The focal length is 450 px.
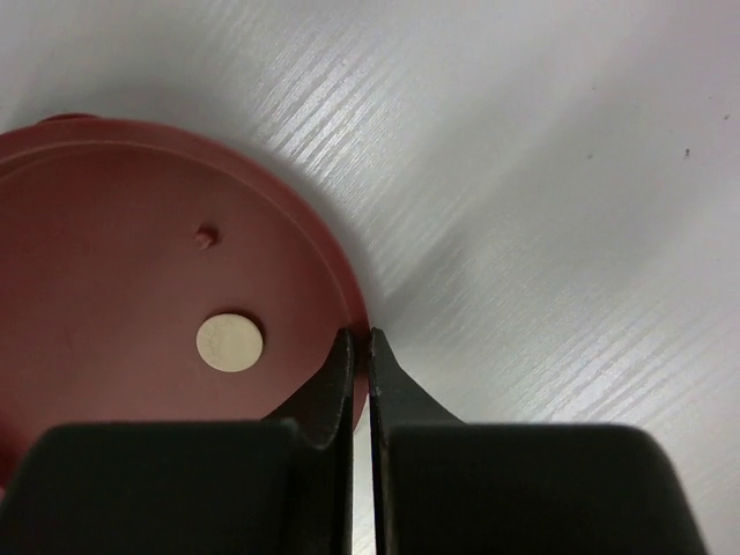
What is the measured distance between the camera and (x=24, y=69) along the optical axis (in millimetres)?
138

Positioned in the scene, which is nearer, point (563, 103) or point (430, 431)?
point (430, 431)

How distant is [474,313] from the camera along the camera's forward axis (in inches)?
5.76

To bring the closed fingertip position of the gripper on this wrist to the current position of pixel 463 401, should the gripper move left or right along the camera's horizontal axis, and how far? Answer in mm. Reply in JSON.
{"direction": "right", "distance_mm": 35}

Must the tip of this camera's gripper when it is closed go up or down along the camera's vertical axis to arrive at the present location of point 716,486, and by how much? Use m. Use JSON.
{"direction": "down", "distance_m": 0.052}

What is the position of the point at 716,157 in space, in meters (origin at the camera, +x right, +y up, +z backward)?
(0.098, 0.034, -0.126)

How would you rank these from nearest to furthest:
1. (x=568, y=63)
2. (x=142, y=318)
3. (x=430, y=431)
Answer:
(x=430, y=431)
(x=568, y=63)
(x=142, y=318)

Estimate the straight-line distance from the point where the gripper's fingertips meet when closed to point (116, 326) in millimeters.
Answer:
82

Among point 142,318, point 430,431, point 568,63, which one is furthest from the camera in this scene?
point 142,318

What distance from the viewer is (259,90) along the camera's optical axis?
133 mm

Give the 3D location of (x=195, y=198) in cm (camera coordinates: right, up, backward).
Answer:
(-5.1, 2.4, -13.4)

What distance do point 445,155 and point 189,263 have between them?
8.5 centimetres

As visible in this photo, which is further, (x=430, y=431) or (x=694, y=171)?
(x=694, y=171)

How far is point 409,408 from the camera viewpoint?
8.5 centimetres

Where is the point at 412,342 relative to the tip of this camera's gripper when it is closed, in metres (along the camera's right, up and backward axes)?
(0.017, -0.001, -0.003)

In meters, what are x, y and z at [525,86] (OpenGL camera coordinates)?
(0.044, 0.054, -0.125)

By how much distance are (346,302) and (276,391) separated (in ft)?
0.137

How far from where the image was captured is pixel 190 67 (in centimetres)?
13.3

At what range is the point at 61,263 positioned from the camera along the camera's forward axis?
0.143 meters

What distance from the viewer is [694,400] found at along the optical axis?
0.485 ft

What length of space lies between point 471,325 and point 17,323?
0.151m

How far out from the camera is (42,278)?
0.144 meters

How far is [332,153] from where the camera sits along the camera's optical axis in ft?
0.446

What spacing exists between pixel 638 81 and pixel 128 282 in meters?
0.162

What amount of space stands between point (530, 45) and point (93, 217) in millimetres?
137

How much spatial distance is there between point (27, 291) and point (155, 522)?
152 millimetres

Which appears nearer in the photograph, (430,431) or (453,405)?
(430,431)
